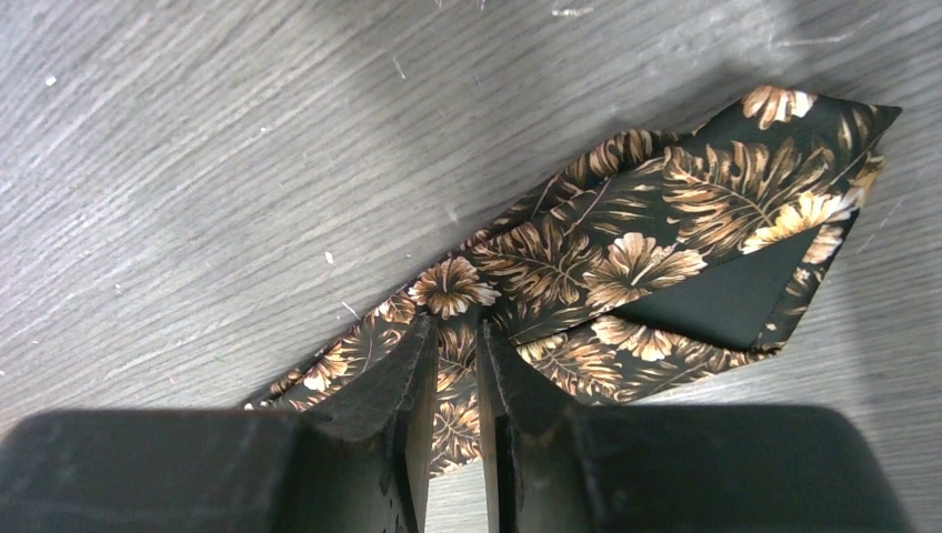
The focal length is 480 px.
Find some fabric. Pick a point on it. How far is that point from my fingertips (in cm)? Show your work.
Where the fingertips would meet: at (455, 331), depth ≈ 14.9 cm
Fabric: at (607, 272), depth ≈ 12.5 cm
Ahead = object depth - fingertip depth = 12.5 - 14.9 = -2.4 cm
Right of the fingertips ≈ 4.0 cm
Down from the fingertips ≈ -1.8 cm
Distance = √(ahead² + right² + down²) = √((-2.4)² + 4.0² + (-1.8)²) = 5.0 cm
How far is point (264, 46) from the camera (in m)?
0.116
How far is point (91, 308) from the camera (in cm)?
18.8
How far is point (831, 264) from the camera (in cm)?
11.8
